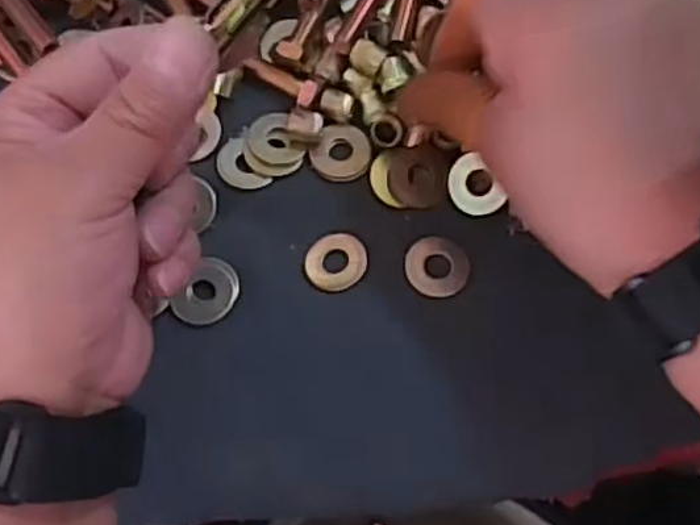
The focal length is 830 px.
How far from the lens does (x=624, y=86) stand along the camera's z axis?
0.25 m

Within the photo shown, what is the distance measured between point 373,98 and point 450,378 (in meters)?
0.12

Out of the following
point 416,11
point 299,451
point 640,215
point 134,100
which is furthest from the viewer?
point 416,11

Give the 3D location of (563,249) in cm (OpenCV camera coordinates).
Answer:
(6.8, -0.4, 26.7)

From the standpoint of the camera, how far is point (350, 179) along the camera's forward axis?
1.094 feet

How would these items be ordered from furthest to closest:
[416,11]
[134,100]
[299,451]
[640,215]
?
[416,11] → [299,451] → [640,215] → [134,100]

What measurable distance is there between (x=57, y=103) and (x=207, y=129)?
0.10 m

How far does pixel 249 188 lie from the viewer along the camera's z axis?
33.1 cm

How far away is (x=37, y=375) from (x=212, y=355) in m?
0.09

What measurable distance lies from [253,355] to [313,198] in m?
0.07

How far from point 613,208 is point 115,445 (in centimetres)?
16.2

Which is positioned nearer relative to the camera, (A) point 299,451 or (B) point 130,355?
(B) point 130,355

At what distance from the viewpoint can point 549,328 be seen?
315 mm

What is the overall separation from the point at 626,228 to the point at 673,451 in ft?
0.38

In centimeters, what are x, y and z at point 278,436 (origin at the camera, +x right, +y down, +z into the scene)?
(-2.6, 6.3, 29.8)

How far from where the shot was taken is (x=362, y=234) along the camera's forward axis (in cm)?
32.7

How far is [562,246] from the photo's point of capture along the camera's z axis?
266 mm

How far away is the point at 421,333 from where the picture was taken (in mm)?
311

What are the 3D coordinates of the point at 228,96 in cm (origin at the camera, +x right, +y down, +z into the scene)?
(-4.9, -6.7, 33.8)

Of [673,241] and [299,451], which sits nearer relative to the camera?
[673,241]

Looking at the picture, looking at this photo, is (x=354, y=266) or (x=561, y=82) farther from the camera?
(x=354, y=266)

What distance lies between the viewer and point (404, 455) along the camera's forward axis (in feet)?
0.98

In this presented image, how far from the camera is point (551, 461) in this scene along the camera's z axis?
317 millimetres
